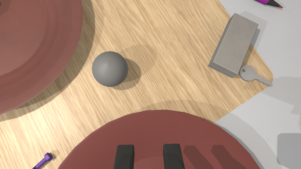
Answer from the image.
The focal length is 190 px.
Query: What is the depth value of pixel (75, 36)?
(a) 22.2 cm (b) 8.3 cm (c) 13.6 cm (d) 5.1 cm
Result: a
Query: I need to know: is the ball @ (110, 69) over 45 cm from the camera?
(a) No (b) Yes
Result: a
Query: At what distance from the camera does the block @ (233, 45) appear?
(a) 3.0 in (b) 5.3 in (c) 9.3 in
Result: c
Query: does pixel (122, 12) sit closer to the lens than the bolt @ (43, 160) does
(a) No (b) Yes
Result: a
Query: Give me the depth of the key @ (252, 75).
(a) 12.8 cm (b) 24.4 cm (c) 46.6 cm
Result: b
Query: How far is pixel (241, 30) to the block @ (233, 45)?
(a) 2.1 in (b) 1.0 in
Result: b
